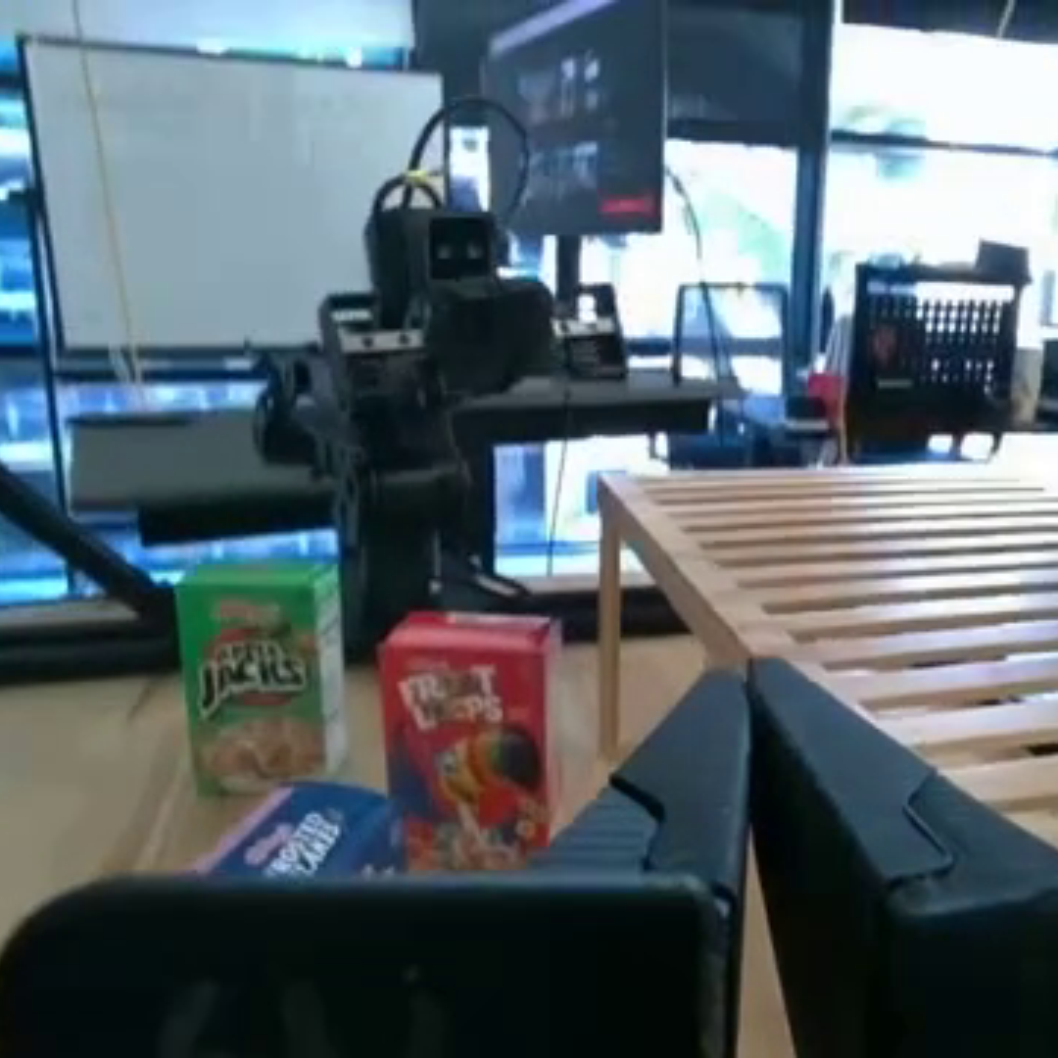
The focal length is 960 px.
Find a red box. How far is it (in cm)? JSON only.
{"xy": [471, 662], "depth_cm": 41.7}
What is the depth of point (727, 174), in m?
3.58
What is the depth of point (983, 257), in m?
2.61
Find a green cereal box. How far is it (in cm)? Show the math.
Pixel: (263, 612)
Opposite edges: (185, 681), (343, 671)
Apparent size = √((343 - 185)² + (681 - 671)²) = 158 px
True size ≈ 8.1 cm
Distance from the camera = focal length × true size / apparent size = 960 × 8.1 / 158 = 49.2 cm
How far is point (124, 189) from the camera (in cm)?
287.0
